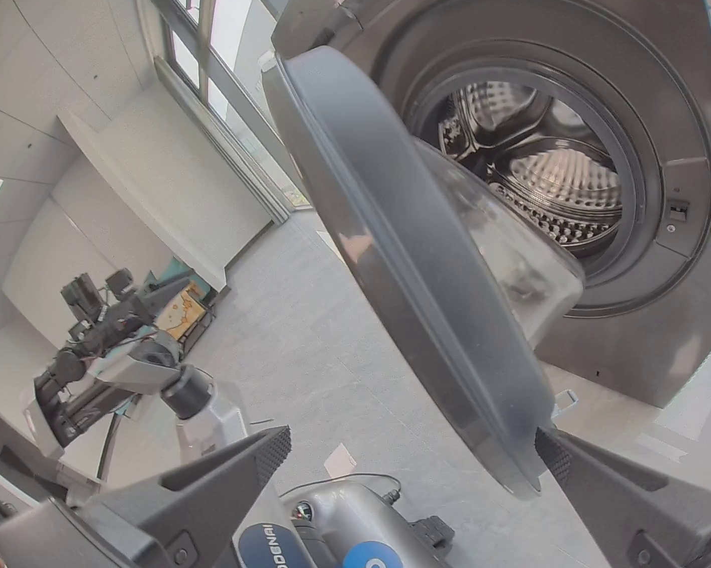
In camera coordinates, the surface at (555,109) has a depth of 0.346 m.
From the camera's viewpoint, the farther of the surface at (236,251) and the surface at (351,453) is the surface at (236,251).
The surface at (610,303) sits 0.251 m from the camera.
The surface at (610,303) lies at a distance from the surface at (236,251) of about 3.834 m.
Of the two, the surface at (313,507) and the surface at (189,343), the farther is the surface at (189,343).
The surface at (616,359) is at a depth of 0.295 m.
